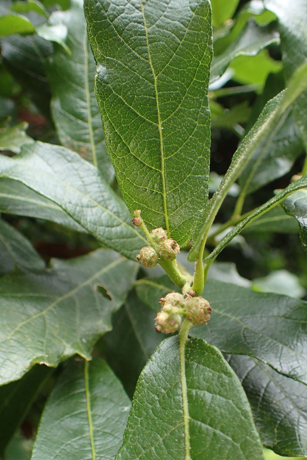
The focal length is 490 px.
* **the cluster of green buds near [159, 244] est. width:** 0.9 centimetres
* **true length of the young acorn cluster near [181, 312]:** 1.2 centimetres
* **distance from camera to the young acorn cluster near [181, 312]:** 11.0 centimetres
